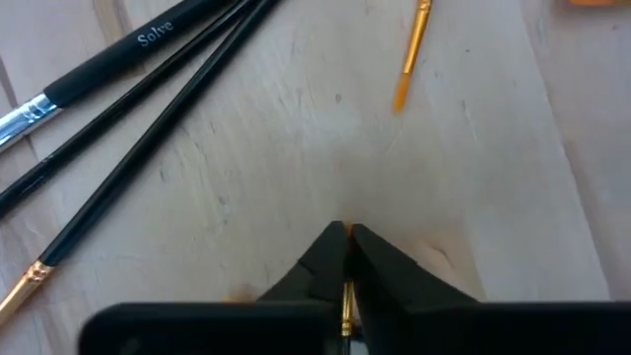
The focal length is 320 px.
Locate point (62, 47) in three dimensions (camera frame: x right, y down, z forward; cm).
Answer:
(-8.4, -4.4, 10.4)

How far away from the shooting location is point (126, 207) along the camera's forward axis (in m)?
0.105

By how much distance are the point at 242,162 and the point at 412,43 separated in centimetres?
7.1

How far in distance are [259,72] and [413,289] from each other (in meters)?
0.082

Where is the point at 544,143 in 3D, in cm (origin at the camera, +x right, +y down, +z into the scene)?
(8.0, -1.3, 11.2)

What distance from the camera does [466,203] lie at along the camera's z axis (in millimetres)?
111

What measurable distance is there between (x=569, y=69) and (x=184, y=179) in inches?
5.50

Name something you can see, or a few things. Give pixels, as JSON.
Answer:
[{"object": "thin paintbrush", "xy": [347, 295]}]

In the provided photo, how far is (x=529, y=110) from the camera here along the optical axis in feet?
0.367

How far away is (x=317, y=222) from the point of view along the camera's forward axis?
0.109 m

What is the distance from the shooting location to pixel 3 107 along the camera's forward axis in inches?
4.07

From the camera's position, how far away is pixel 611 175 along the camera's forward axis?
11.4 centimetres

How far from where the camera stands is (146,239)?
106 millimetres

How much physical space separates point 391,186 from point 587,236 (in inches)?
2.91

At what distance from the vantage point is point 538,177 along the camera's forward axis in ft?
0.369
